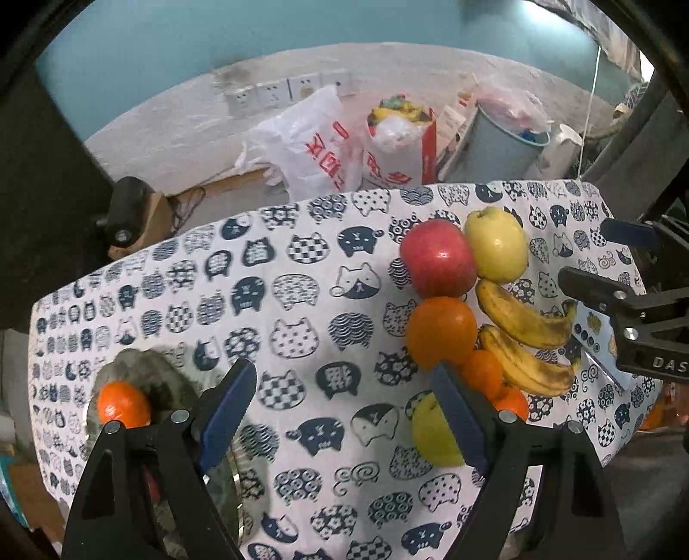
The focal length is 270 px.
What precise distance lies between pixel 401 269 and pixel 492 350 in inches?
4.82

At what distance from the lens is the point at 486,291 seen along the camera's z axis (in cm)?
23.7

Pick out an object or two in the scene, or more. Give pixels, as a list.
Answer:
- glass plate [172,379]

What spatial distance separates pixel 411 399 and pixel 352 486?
97 mm

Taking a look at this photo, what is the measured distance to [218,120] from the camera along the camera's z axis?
570 millimetres

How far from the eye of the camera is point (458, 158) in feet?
2.279

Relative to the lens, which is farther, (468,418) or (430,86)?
(430,86)

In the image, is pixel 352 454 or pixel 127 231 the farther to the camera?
pixel 127 231

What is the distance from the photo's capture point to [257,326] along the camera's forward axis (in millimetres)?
227

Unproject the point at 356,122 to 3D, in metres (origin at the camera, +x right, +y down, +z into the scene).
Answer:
(0.037, -0.449, 0.607)

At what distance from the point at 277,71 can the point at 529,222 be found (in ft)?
2.137

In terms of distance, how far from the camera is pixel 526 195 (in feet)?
0.900

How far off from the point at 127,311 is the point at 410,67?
0.821m

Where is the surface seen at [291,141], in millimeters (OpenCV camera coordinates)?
(-121, -350, 541)

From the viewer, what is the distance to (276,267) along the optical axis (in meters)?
0.249

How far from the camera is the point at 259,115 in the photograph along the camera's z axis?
593 millimetres

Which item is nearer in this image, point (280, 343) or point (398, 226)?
point (280, 343)

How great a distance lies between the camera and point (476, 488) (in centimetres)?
17.5
